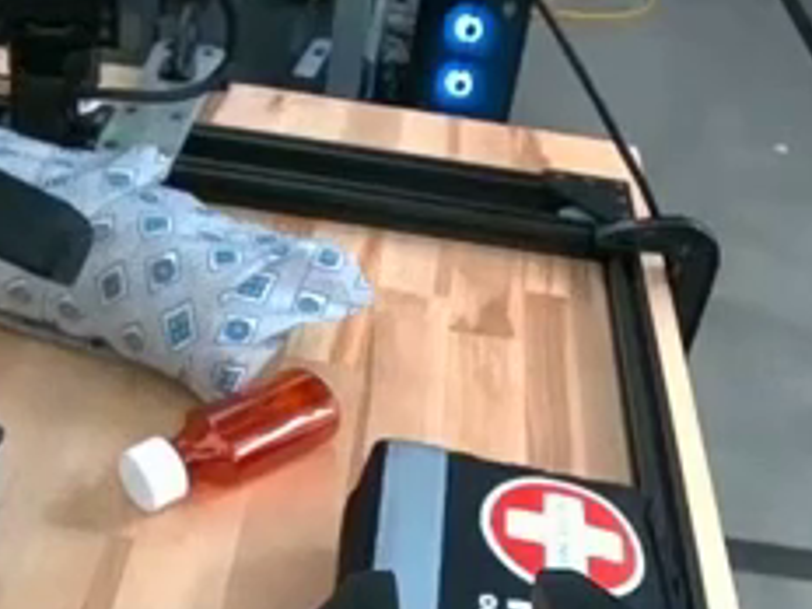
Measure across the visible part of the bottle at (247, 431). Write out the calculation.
Physical size ≈ 10.8 cm
Endpoints: (123, 484), (333, 396)
Apparent size = √((333 − 123)² + (484 − 396)²) = 228 px
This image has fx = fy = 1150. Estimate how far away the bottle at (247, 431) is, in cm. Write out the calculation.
Depth = focal length × physical size ÷ apparent size = 1150 × 10.8 ÷ 228 = 54.5 cm
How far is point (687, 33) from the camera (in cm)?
363.6
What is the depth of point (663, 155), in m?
2.925
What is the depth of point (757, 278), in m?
2.499
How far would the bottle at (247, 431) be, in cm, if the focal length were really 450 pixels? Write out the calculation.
Depth = focal length × physical size ÷ apparent size = 450 × 10.8 ÷ 228 = 21.3 cm
